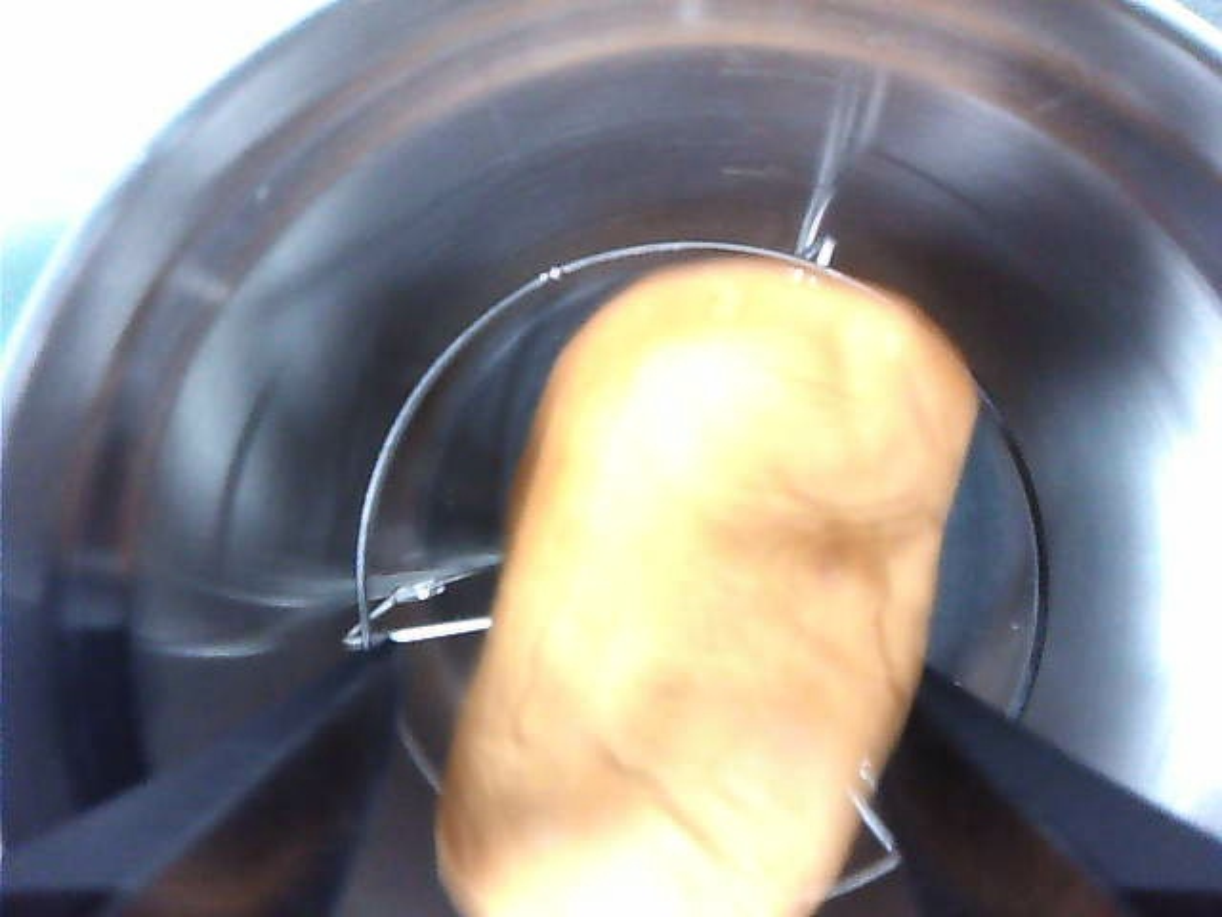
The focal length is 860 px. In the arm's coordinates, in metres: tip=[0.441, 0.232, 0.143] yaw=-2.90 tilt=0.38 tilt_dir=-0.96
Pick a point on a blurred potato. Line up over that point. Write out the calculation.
Blurred potato: pixel (705, 591)
Where the gripper would land: (633, 662)
Offset right in the picture ≈ 0.011 m
Offset up in the picture ≈ 0.016 m
Picture right, in the arm's axes = (cos(yaw), sin(yaw)) = (cos(-2.90), sin(-2.90)) = (-0.971, -0.239)
Picture up, in the arm's axes = (-sin(yaw), cos(yaw)) = (0.239, -0.971)
Move = offset right × picture right + offset up × picture up = 0.011 × (-0.971, -0.239) + 0.016 × (0.239, -0.971) = (-0.007, -0.018) m
Target = tip + move = (0.441, 0.232) + (-0.007, -0.018) = (0.434, 0.214) m
Length of the move = √((-0.007)² + (-0.018)²) = 0.019 m
Lined up before moving (within 0.02 m)? 0.019 < 0.02, so yes
